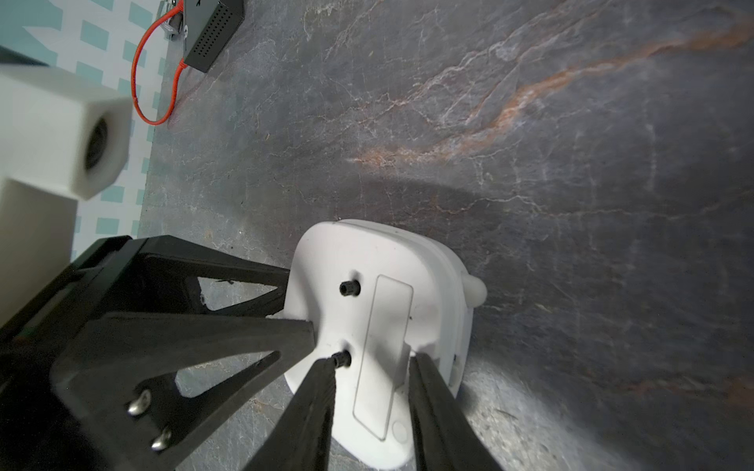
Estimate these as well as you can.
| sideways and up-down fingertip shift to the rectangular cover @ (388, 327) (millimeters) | 6 to the right; 8 up |
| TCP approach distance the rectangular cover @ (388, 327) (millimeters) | 15 |
